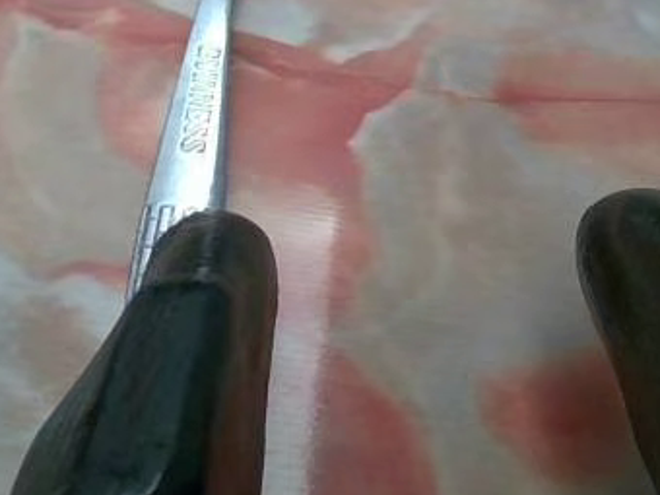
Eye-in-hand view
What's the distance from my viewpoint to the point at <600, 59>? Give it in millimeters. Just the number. 175
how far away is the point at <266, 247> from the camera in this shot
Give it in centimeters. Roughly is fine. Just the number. 10
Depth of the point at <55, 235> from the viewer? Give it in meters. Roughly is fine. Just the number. 0.12
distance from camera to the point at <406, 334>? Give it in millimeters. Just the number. 116
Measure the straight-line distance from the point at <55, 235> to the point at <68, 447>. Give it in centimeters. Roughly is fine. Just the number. 7
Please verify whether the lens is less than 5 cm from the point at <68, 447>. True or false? False
